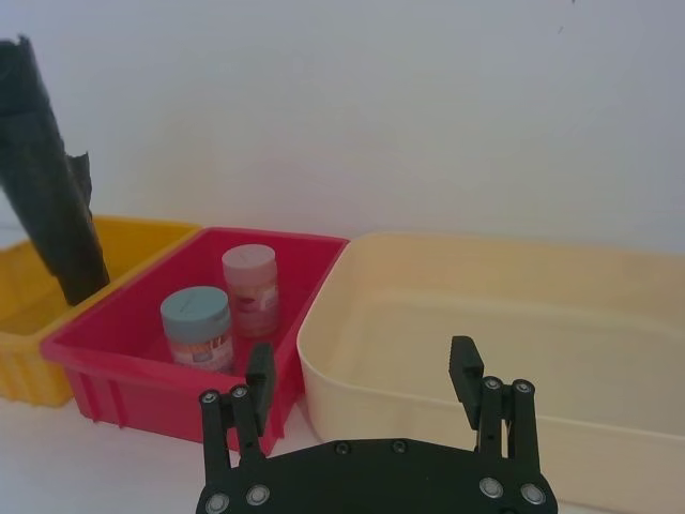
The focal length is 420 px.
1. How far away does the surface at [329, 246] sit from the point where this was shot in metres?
Approximately 0.431 metres.
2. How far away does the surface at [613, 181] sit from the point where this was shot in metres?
Approximately 0.400 metres.
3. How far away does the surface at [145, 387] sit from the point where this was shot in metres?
Approximately 0.274 metres.
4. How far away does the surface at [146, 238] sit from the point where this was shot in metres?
Approximately 0.503 metres.
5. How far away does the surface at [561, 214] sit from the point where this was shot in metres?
Approximately 0.429 metres.
